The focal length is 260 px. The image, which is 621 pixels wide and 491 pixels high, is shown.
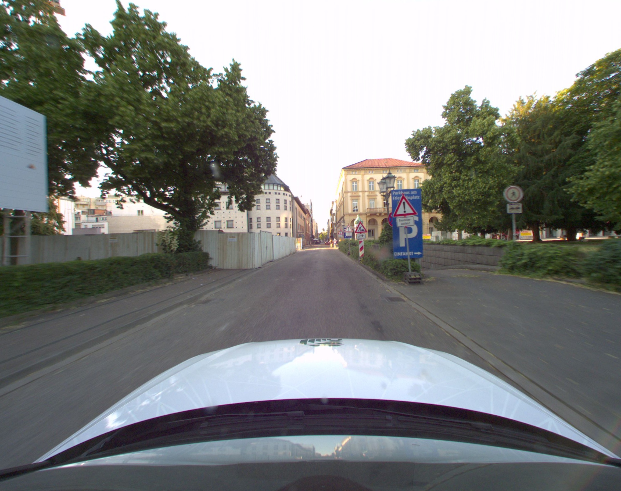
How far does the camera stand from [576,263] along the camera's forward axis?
733cm

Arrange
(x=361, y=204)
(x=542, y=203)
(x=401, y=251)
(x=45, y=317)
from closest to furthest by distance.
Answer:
(x=45, y=317), (x=401, y=251), (x=542, y=203), (x=361, y=204)

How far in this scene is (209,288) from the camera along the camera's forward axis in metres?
8.58

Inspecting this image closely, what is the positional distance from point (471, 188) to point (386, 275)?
1406 cm

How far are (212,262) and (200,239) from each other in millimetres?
1413

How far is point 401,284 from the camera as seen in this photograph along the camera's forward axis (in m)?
8.31

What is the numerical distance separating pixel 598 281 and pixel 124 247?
19.3 meters

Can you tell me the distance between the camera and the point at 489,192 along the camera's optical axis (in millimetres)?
19045

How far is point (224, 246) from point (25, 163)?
28.0 feet

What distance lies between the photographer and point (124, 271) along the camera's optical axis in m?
8.37

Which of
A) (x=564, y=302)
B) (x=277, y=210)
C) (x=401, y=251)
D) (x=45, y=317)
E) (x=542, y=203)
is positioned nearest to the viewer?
(x=564, y=302)

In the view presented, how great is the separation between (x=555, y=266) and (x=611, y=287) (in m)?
1.60

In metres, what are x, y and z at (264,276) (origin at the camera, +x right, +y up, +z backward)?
(-2.12, -1.38, -12.09)

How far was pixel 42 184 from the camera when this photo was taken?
7.15 meters

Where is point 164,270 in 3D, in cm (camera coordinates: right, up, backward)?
(-558, -95, -1022)

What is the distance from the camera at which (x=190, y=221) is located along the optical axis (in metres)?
13.8

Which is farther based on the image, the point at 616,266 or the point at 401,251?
the point at 401,251

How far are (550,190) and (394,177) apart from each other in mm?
22601

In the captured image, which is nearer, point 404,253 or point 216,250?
point 404,253

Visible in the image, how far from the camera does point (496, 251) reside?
10453 mm

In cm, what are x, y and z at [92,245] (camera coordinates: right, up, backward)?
(-1189, 4, -1461)

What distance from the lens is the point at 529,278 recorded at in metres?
7.81

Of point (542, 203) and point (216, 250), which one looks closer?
point (216, 250)
